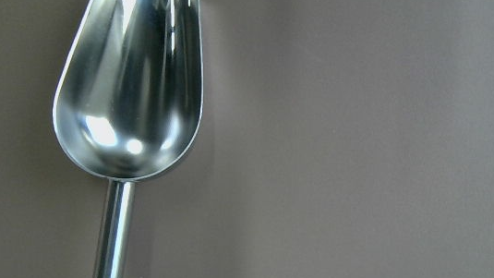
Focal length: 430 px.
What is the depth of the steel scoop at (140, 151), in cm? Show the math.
Actual size ≈ 7.5 cm
Edges: (65, 151), (185, 151)
Size in pixels = 185 − 65 = 120 px
Depth = focal length × actual size ÷ size in pixels = 430 × 7.5 ÷ 120 = 26.9 cm
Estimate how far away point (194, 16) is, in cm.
29.5
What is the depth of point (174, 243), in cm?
32.6
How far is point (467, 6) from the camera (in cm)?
29.5
